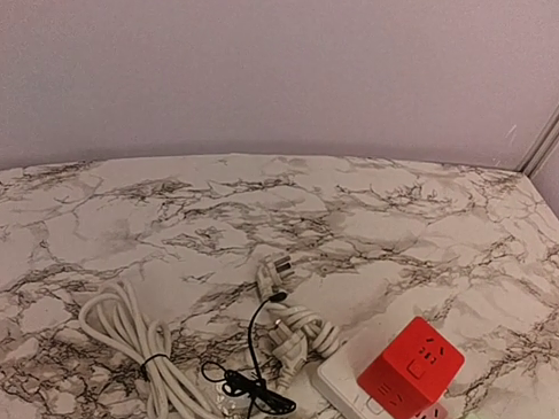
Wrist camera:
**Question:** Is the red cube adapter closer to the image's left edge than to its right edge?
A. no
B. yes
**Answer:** A

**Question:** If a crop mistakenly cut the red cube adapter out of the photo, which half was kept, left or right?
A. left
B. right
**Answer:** A

